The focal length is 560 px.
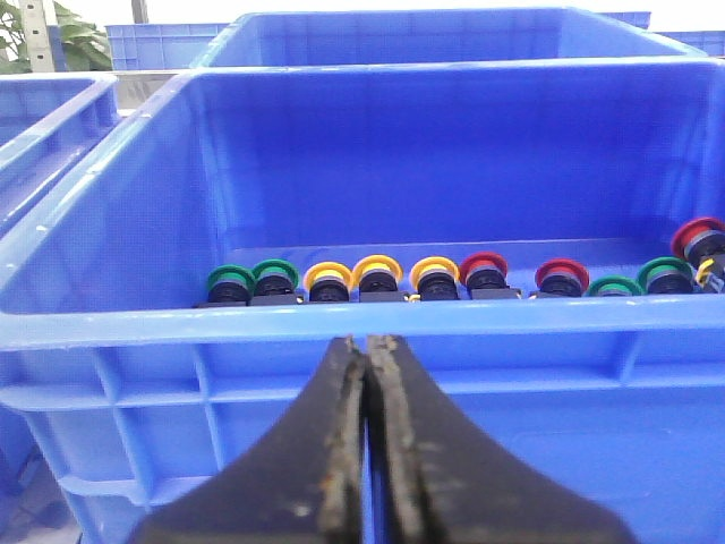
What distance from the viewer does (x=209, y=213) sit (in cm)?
44.7

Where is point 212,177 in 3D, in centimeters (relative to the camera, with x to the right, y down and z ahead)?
(-12.2, -5.8, 45.4)

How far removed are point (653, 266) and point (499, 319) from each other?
1.016 feet

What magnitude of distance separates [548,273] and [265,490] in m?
0.39

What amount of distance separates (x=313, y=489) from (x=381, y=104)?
15.75 inches

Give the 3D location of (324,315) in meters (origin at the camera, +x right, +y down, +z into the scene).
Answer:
(-0.011, 0.020, 0.165)

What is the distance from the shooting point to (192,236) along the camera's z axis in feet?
1.32

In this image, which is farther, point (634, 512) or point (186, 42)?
point (186, 42)

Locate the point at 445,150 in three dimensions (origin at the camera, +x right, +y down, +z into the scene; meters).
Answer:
(0.067, -0.081, 0.457)

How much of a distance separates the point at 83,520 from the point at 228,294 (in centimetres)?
19.5

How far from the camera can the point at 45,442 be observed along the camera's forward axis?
193 mm

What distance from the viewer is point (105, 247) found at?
267mm

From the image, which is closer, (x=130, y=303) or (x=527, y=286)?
(x=130, y=303)

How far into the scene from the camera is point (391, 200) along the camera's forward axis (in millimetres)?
479

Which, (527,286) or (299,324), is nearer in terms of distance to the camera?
(299,324)

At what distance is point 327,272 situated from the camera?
411 mm

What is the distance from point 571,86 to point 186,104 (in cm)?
29.1

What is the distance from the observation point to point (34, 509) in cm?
27.3

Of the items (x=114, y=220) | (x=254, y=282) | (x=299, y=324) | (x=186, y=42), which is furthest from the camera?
(x=186, y=42)

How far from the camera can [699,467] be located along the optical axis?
0.21 metres

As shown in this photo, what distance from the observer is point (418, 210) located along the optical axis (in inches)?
19.08

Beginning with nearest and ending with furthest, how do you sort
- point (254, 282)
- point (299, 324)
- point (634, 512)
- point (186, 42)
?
point (299, 324)
point (634, 512)
point (254, 282)
point (186, 42)

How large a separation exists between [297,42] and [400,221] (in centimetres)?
33.8
